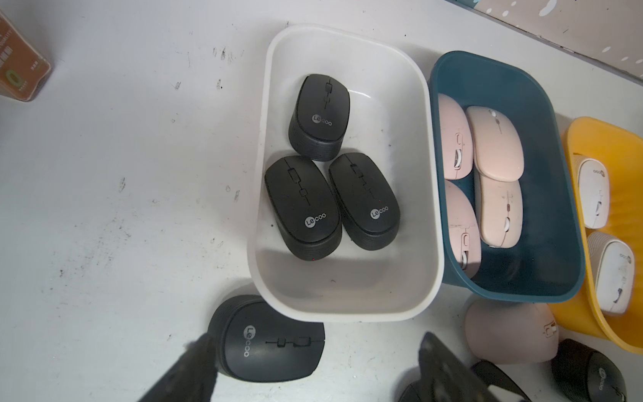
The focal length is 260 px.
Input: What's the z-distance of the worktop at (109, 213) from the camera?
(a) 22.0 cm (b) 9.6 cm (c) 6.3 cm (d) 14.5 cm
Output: (a) 22.0 cm
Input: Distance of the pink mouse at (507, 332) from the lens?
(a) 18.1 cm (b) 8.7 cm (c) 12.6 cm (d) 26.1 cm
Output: (d) 26.1 cm
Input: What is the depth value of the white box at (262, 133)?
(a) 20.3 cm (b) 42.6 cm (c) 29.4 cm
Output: (a) 20.3 cm
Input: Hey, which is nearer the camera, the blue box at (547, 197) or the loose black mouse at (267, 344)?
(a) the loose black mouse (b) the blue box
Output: (a) the loose black mouse
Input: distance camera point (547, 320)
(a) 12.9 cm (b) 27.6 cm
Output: (b) 27.6 cm
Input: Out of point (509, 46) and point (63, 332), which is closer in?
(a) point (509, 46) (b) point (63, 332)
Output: (b) point (63, 332)
